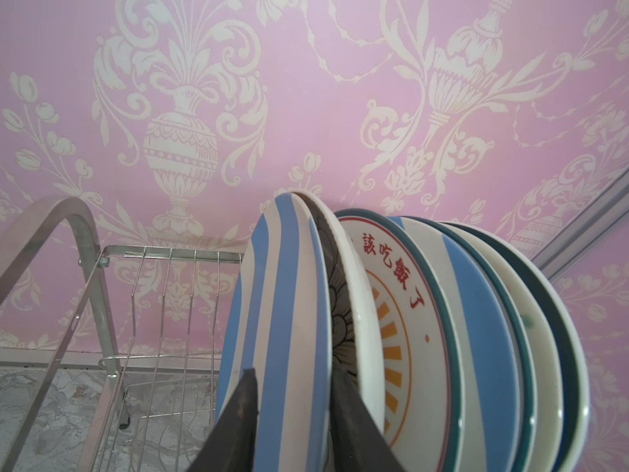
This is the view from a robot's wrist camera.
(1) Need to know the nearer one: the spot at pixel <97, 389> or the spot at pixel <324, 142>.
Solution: The spot at pixel <324, 142>
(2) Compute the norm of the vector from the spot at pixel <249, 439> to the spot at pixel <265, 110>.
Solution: 27.7 centimeters
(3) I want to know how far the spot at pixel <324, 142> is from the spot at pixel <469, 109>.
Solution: 17.1 centimeters
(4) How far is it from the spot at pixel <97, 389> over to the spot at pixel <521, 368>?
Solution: 56.5 centimeters
